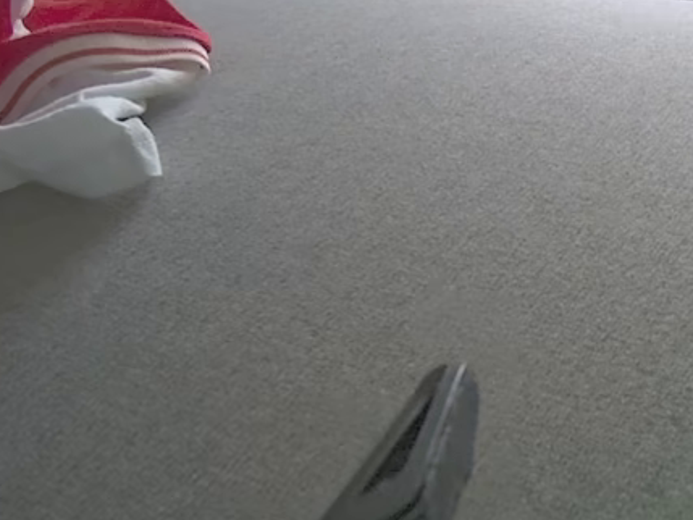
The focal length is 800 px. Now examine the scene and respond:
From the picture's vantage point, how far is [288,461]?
0.187 metres

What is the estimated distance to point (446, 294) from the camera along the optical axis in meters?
0.214

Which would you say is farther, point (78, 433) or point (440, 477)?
point (78, 433)

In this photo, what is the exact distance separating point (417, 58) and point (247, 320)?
0.163m

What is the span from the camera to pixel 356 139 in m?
0.294

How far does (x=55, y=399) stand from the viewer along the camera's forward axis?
8.97 inches

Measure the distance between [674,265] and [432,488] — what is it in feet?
0.429

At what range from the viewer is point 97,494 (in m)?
0.198

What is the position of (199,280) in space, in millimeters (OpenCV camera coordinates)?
(-39, 6, 251)

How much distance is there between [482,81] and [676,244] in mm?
133

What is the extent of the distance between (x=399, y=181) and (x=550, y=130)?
54mm

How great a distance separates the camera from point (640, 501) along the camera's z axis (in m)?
0.148

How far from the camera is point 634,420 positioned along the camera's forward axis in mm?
163

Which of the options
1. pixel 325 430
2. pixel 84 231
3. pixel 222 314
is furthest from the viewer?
pixel 84 231

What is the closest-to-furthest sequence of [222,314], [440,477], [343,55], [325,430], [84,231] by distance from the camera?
[440,477]
[325,430]
[222,314]
[84,231]
[343,55]

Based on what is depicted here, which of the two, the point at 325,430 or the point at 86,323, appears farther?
the point at 86,323

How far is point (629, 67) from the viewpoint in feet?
0.968

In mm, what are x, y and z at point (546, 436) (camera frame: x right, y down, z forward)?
(41, 38, 168)

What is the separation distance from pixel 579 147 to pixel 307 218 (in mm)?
88

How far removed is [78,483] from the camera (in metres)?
0.203

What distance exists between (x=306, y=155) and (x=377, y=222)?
0.183ft

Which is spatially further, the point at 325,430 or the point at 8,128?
the point at 8,128

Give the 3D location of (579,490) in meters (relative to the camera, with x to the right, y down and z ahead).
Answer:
(0.045, 0.046, 0.156)
